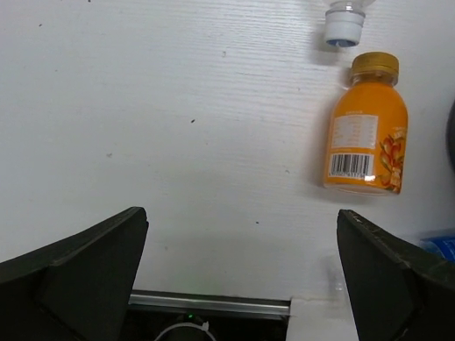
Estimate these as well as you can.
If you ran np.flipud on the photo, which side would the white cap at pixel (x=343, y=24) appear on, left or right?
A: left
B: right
B
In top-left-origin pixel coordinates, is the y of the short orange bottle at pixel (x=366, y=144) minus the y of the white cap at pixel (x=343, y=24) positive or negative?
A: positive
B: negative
A
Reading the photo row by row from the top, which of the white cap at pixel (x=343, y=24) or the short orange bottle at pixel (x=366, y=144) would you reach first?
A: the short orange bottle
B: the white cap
B
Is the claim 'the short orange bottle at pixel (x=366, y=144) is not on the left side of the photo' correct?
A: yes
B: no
A
